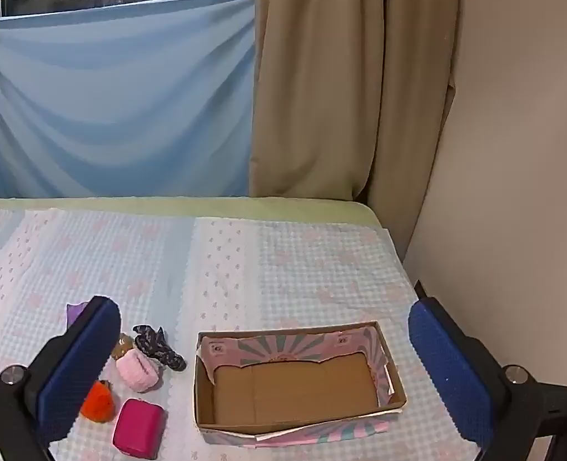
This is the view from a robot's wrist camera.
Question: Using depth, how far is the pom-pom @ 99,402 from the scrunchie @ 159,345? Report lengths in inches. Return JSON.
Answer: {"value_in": 6.2}

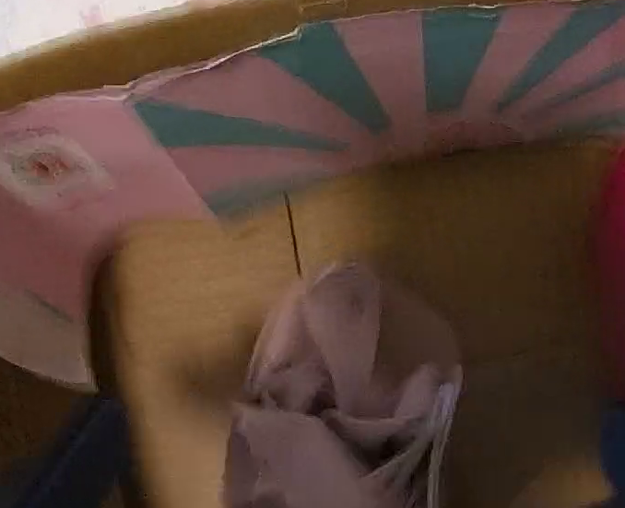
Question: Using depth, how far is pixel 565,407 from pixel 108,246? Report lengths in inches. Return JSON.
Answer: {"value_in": 6.5}

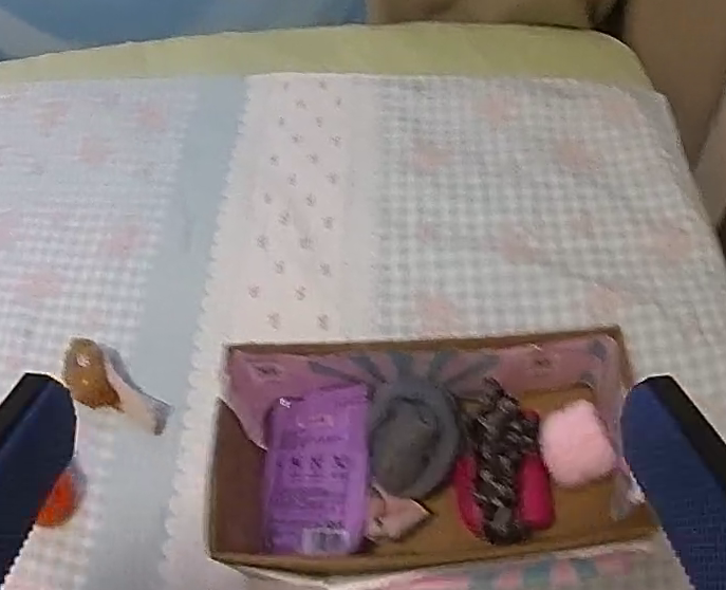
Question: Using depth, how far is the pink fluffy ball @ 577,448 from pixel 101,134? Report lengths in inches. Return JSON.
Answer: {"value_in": 25.7}

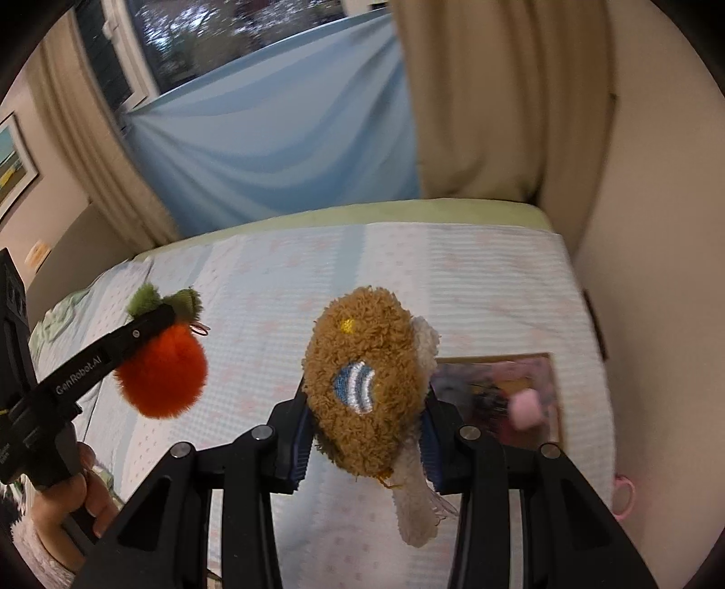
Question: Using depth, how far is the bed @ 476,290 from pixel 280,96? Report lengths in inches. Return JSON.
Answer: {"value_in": 33.0}

